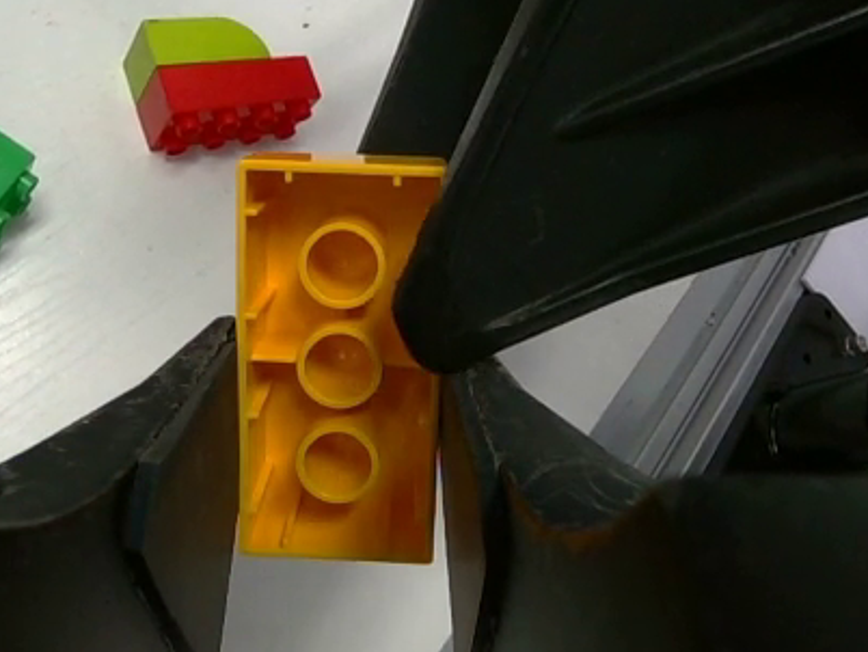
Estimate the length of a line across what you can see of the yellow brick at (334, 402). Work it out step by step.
True size ~ 6.3 cm
Edges: (331, 559), (340, 155)
Size in pixels = sqrt((340 - 331)**2 + (559 - 155)**2) = 404 px
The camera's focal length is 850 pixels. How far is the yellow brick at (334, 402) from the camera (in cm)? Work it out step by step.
Depth = focal length * true size / size in pixels = 850 * 6.3 / 404 = 13.3 cm
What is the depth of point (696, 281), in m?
0.46
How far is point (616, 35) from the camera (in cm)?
10.6
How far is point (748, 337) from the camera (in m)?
0.45
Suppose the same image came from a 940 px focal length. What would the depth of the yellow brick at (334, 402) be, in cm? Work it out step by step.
Depth = focal length * true size / size in pixels = 940 * 6.3 / 404 = 14.7 cm
